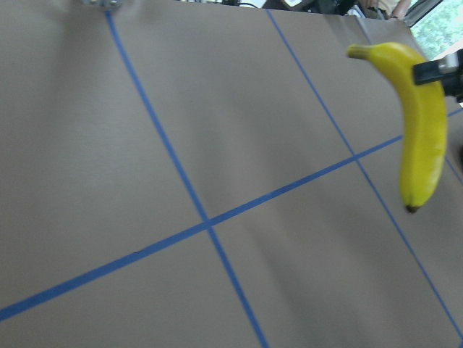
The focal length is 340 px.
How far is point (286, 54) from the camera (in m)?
0.727
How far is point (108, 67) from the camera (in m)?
0.467
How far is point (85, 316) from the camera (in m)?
0.324
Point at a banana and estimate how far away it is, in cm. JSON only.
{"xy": [394, 59], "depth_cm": 36.6}
